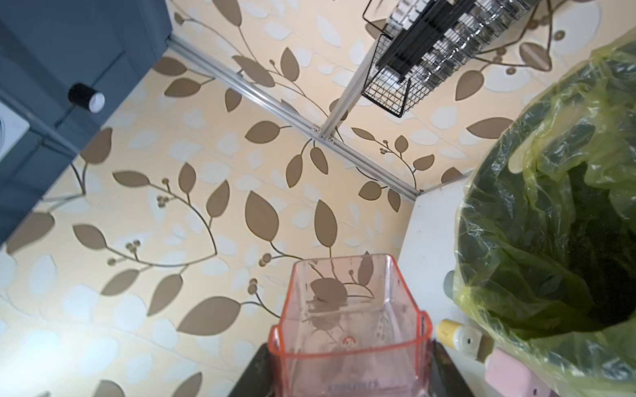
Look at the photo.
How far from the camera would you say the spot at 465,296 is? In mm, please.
~209 millimetres

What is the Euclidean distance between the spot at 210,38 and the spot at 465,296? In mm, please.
~925 millimetres

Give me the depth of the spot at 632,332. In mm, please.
~114 millimetres

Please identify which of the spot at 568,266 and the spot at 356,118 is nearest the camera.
The spot at 568,266

